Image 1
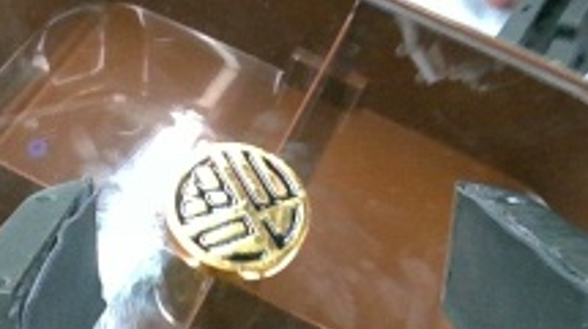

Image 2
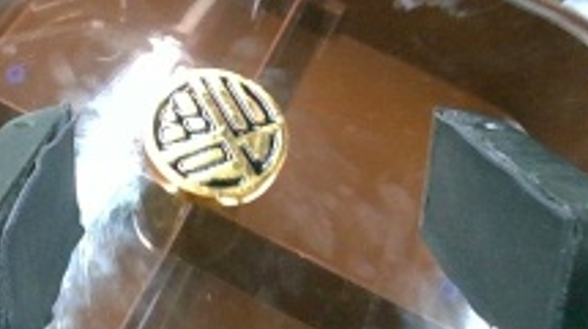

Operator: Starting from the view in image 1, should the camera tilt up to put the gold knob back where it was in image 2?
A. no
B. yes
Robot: A
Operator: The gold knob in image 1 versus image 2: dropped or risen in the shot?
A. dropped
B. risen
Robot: A
